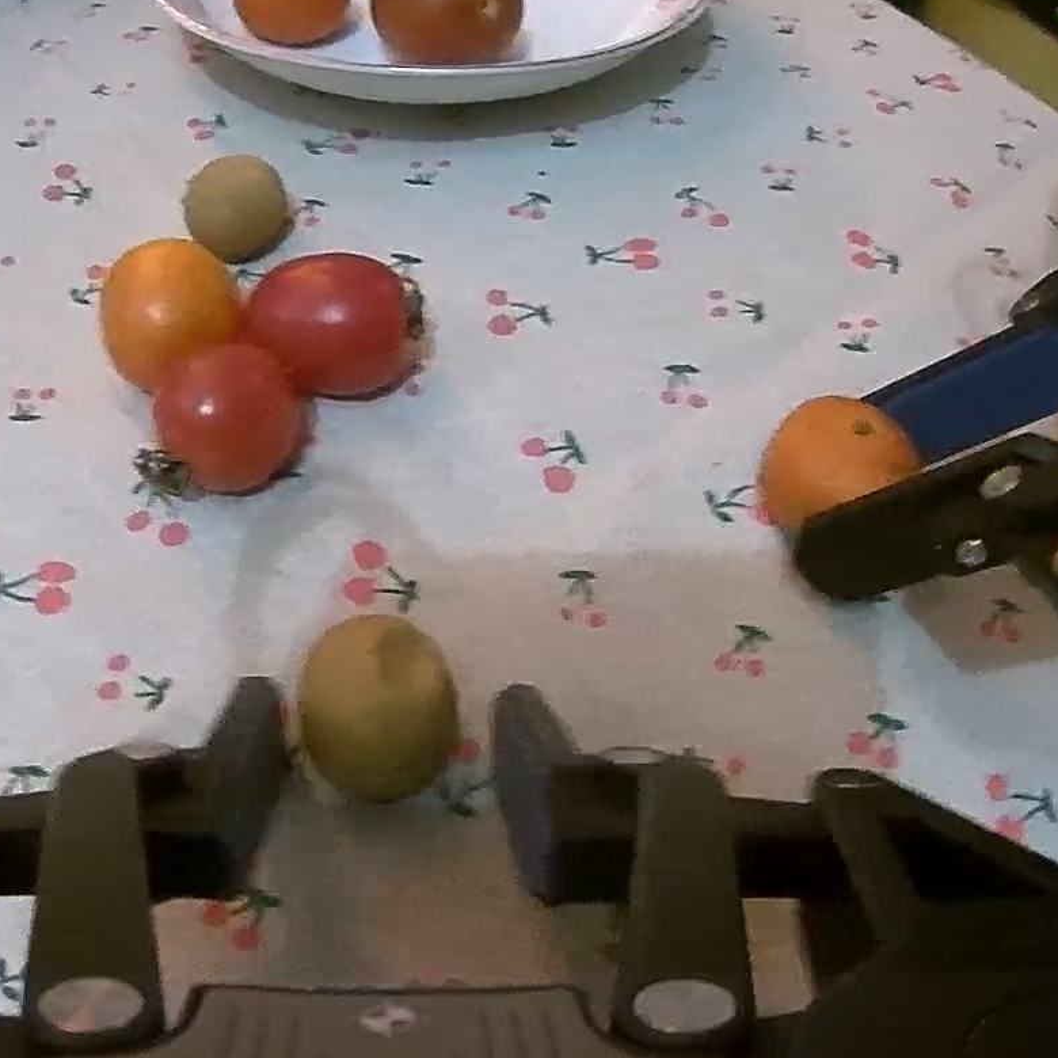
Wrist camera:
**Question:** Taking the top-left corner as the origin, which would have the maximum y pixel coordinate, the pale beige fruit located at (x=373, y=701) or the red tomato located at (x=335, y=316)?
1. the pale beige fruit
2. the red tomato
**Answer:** 1

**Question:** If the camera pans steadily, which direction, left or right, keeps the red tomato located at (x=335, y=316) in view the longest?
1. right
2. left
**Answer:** 2

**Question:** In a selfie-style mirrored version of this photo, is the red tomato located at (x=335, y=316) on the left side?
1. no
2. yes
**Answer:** 1

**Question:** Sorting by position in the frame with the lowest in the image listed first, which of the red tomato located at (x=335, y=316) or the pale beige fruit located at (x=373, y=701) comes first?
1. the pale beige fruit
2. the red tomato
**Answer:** 1

